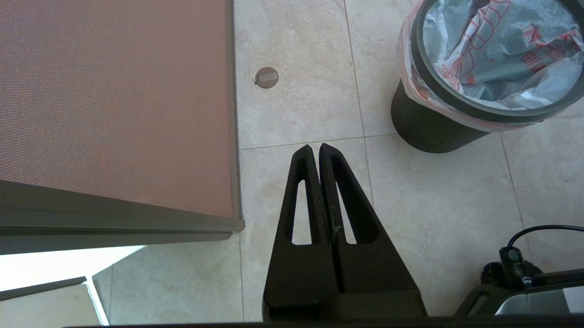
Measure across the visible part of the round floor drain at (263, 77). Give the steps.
Real size ≈ 5.8 cm
Opposite edges: (255, 77), (278, 77)
Size in pixels = 278 − 255 = 23 px
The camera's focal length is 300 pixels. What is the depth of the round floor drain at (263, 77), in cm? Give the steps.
Depth = focal length × real size / size in pixels = 300 × 5.8 / 23 = 75.7 cm
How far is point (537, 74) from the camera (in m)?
0.462
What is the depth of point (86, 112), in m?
0.237
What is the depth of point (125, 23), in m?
0.306
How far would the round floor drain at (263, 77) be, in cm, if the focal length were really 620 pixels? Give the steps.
Depth = focal length × real size / size in pixels = 620 × 5.8 / 23 = 156.3 cm
